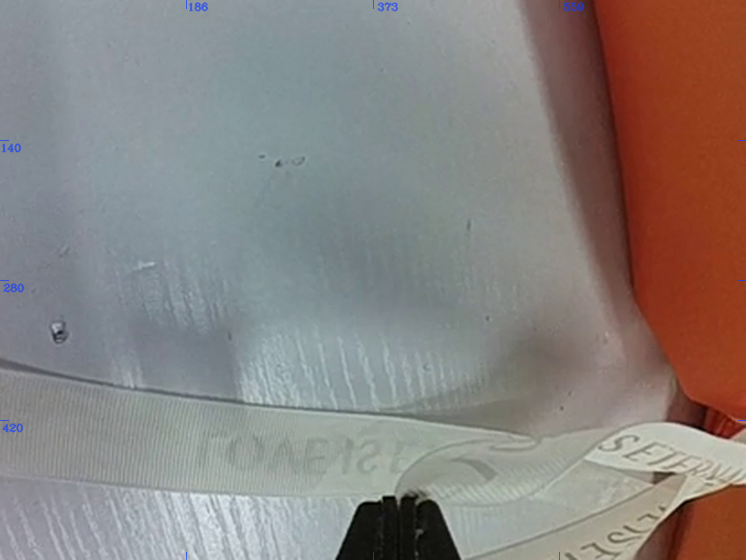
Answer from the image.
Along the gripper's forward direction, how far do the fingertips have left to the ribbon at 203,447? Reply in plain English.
The ribbon at 203,447 is 3 cm ahead.

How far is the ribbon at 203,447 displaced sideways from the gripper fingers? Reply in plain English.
Roughly 5 cm left for the ribbon at 203,447.

